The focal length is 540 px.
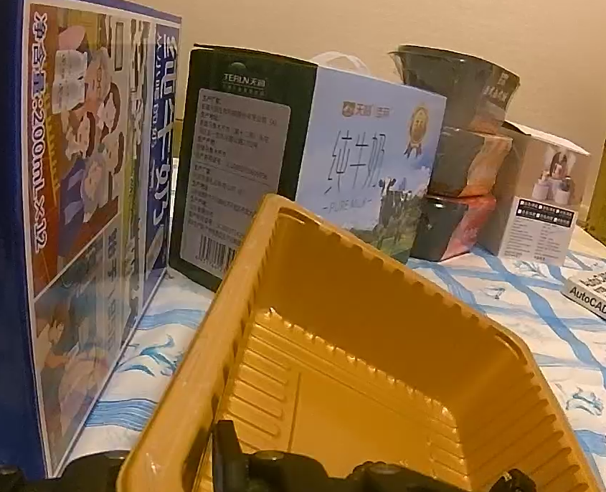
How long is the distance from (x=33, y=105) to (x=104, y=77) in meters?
0.073

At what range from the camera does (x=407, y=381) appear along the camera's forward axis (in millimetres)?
347

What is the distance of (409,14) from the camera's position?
118.7 centimetres

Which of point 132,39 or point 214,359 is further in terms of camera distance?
point 132,39

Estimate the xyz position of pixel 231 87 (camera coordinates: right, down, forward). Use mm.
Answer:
(-51, -122, 395)

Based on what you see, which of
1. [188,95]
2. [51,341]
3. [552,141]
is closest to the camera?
[51,341]

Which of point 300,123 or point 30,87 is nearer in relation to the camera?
point 30,87

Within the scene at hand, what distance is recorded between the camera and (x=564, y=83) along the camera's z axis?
1.280 metres

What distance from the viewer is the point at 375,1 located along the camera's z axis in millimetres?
1168

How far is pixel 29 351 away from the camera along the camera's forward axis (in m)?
0.179

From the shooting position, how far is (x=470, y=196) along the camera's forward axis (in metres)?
0.674

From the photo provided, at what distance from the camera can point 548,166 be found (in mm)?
697

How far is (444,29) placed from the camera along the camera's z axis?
1207 mm

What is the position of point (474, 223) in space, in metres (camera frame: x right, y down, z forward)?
(0.229, -0.033, 0.687)

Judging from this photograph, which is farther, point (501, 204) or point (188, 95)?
point (501, 204)

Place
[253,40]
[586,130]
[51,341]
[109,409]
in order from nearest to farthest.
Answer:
[51,341] → [109,409] → [253,40] → [586,130]

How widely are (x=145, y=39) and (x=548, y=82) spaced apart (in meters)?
1.282

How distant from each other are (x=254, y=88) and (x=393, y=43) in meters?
0.941

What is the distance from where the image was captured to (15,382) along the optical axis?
18.1 centimetres

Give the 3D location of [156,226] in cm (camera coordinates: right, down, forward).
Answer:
(-10.9, -1.5, 38.9)

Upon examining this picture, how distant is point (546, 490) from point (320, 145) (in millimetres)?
272

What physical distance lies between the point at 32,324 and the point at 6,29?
0.352 ft

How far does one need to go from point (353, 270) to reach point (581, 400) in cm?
24.1
